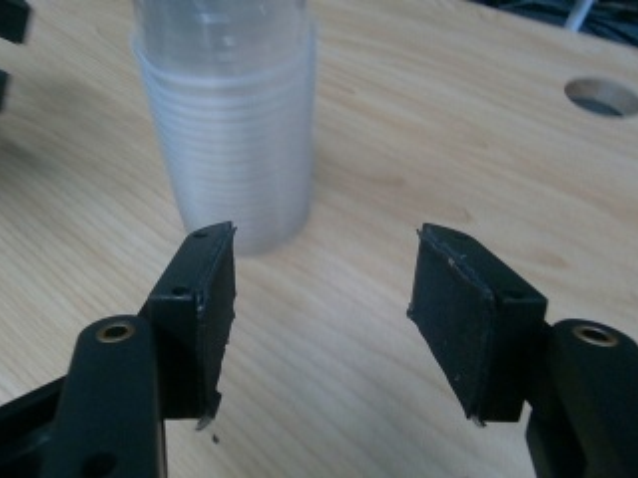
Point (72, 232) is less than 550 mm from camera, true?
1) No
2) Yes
2
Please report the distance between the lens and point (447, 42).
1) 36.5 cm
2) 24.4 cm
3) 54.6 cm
1
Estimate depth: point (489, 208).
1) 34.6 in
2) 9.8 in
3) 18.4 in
2
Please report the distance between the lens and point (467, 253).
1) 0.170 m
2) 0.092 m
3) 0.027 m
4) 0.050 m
2
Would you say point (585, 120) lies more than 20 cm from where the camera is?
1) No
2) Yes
2
